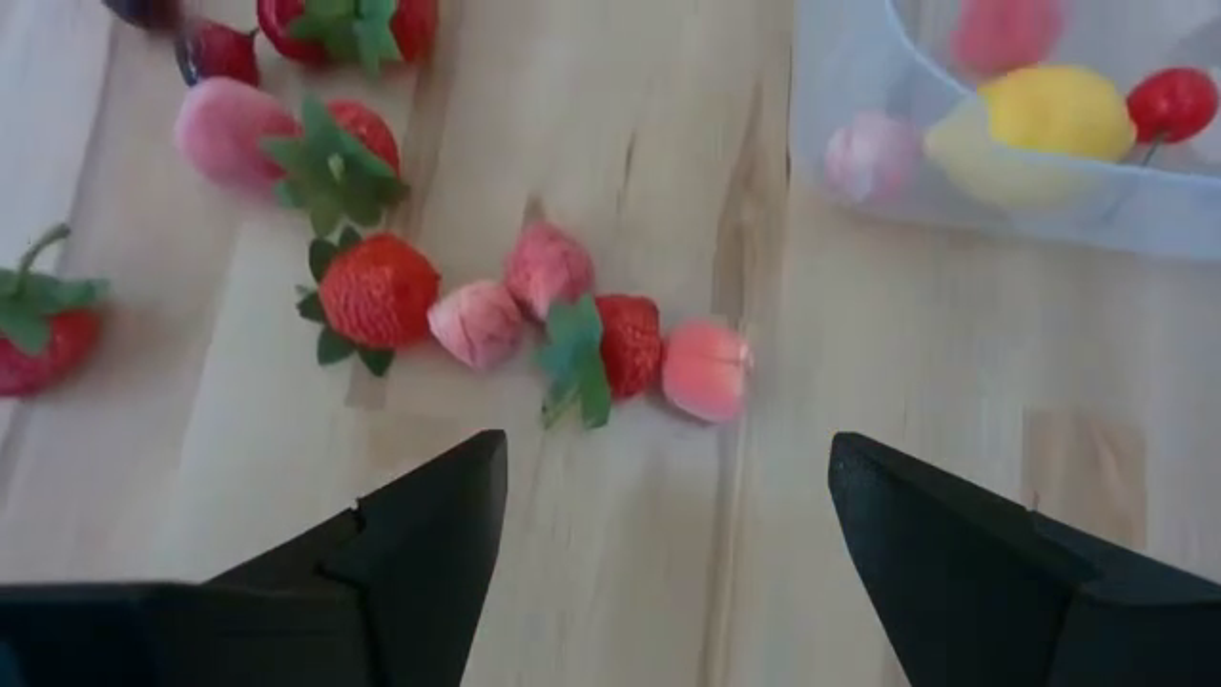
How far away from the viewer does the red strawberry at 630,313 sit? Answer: 17.5cm
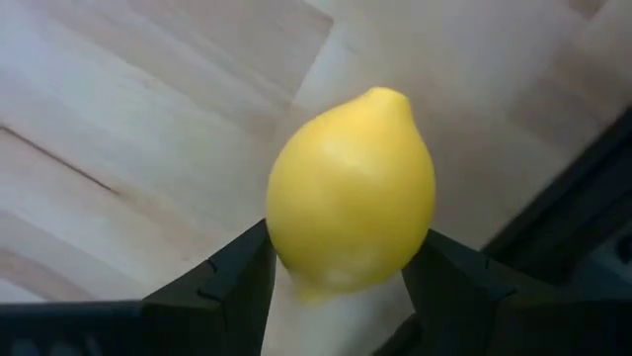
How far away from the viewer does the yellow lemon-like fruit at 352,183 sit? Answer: 7.3cm
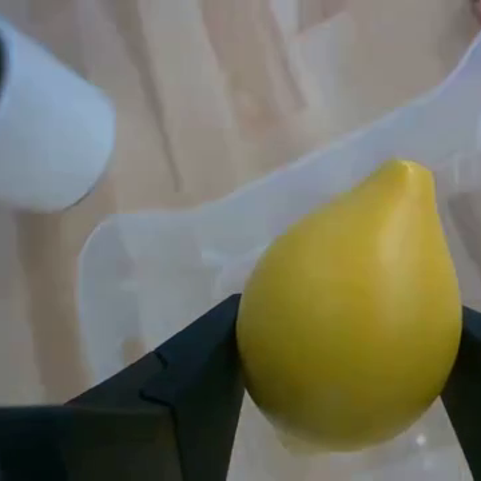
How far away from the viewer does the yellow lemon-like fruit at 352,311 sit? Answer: 7.2cm
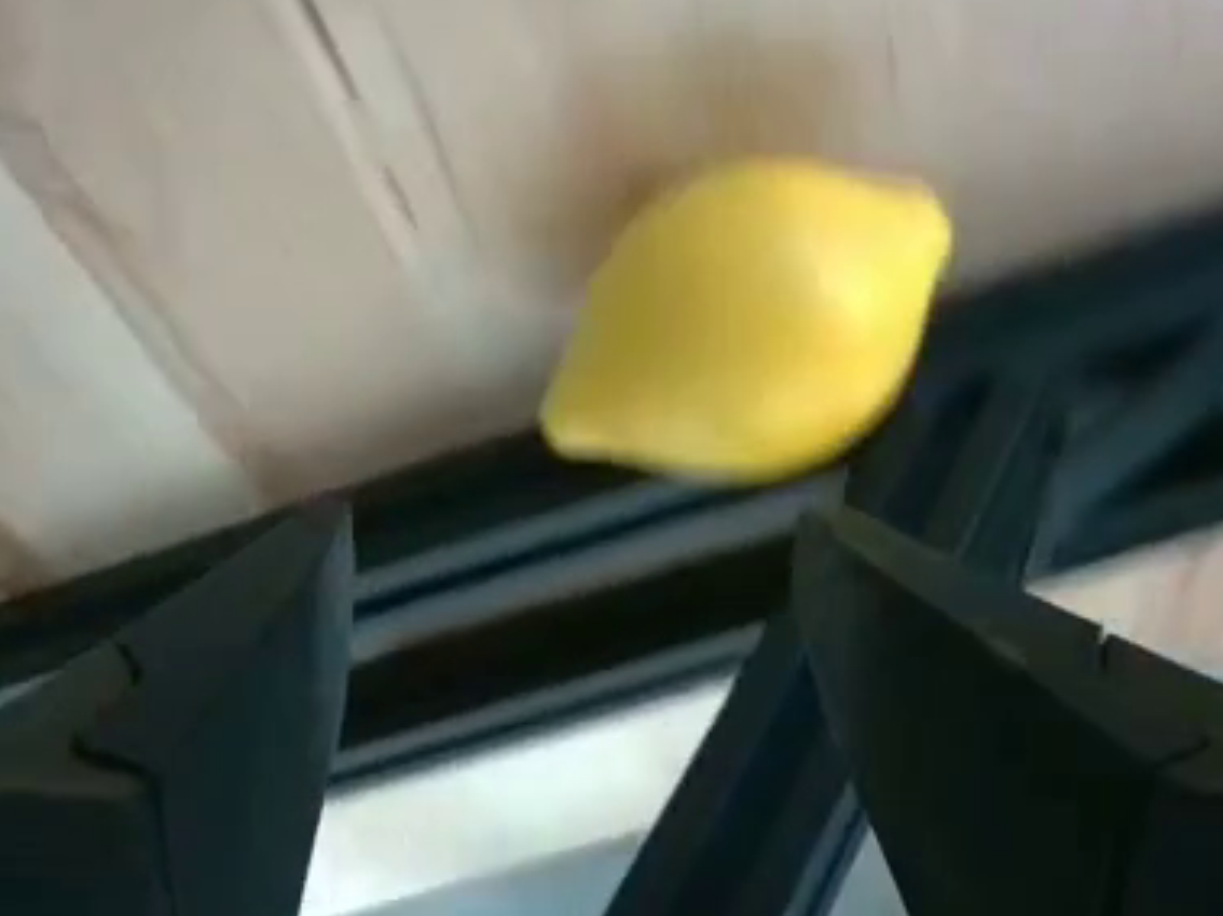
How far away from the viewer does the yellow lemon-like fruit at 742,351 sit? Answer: 15.1cm
